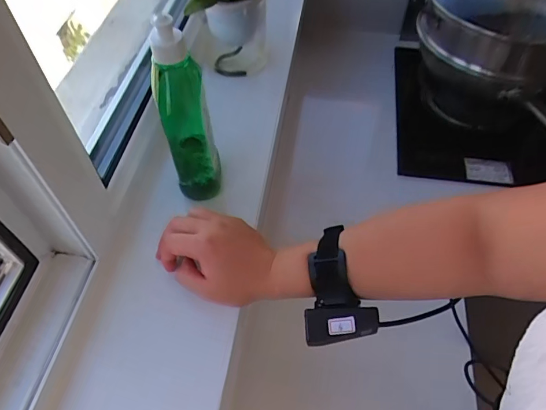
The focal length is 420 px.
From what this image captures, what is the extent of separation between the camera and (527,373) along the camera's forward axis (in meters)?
0.262

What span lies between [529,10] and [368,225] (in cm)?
62.9

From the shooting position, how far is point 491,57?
26.35 inches

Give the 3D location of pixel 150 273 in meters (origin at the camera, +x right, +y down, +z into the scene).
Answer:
(-0.165, 0.092, 0.565)

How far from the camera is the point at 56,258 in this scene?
0.444 metres

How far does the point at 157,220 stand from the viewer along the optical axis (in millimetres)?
606

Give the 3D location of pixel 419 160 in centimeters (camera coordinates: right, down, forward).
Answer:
(30.7, -9.4, 87.0)

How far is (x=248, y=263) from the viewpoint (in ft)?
1.340

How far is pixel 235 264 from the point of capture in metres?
0.405

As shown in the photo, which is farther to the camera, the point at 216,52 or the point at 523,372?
the point at 216,52

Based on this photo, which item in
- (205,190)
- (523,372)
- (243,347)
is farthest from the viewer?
(243,347)

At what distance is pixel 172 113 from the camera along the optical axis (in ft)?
1.348

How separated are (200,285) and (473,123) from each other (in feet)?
2.205

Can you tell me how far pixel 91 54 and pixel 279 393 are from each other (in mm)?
634

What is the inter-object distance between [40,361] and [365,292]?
13.27 inches

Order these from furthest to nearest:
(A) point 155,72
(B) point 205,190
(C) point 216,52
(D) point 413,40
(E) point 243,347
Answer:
1. (D) point 413,40
2. (C) point 216,52
3. (E) point 243,347
4. (B) point 205,190
5. (A) point 155,72

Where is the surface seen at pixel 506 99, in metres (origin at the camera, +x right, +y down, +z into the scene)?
(0.400, -0.180, 0.708)

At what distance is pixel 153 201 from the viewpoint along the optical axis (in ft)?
1.936

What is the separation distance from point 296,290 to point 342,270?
5.1cm

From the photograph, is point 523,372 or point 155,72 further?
point 155,72

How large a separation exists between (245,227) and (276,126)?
508mm

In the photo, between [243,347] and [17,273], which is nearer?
[17,273]

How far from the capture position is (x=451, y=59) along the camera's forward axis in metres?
0.757
